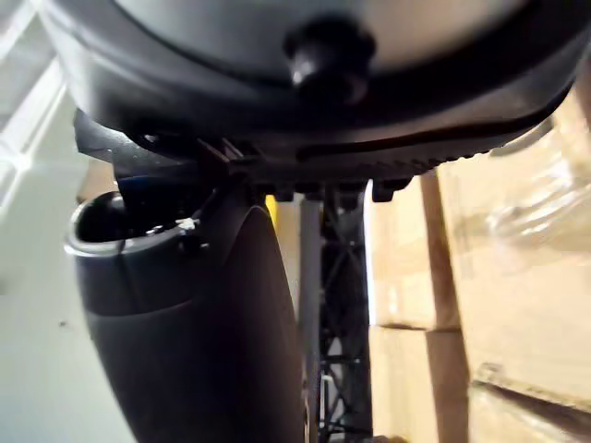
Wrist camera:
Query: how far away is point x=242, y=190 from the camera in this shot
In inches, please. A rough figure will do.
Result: Its depth is about 3 in.
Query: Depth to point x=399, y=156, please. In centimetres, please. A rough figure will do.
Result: Around 6 cm.
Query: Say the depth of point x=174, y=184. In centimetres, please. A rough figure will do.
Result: About 6 cm from the camera.
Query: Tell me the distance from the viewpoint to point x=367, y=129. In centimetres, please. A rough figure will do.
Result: 6 cm, roughly.
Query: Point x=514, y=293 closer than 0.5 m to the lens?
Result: Yes
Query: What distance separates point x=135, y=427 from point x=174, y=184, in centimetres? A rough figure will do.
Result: Around 6 cm.
